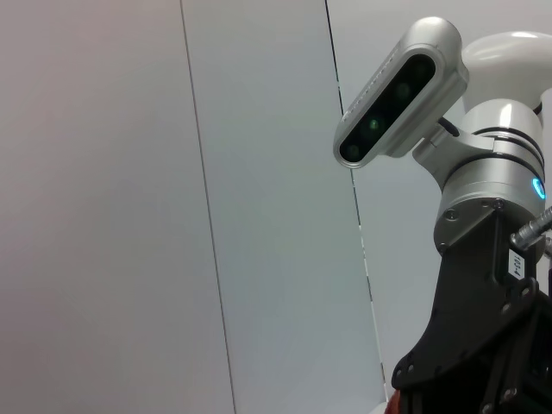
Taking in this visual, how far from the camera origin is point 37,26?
46.8cm

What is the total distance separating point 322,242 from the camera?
806 millimetres

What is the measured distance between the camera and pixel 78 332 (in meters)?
0.452

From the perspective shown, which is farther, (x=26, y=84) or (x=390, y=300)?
(x=390, y=300)

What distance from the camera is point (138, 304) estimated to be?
1.658 feet

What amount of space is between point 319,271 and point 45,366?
1.458ft

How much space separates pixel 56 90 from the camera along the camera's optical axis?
1.545ft

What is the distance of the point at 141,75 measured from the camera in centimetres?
55.5

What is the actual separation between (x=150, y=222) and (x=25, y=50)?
190 mm

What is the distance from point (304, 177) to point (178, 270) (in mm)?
299

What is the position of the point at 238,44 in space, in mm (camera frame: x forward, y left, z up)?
(704, 43, 220)

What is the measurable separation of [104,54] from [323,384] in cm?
52.0

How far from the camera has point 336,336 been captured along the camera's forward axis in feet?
2.620

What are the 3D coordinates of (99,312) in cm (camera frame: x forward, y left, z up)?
(47.0, 15.2, -9.2)

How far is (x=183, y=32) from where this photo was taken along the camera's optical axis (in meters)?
0.619

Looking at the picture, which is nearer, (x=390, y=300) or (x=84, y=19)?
(x=84, y=19)

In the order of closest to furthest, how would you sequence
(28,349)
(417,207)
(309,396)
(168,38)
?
(28,349) < (168,38) < (309,396) < (417,207)

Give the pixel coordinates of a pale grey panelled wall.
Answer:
(173, 208)
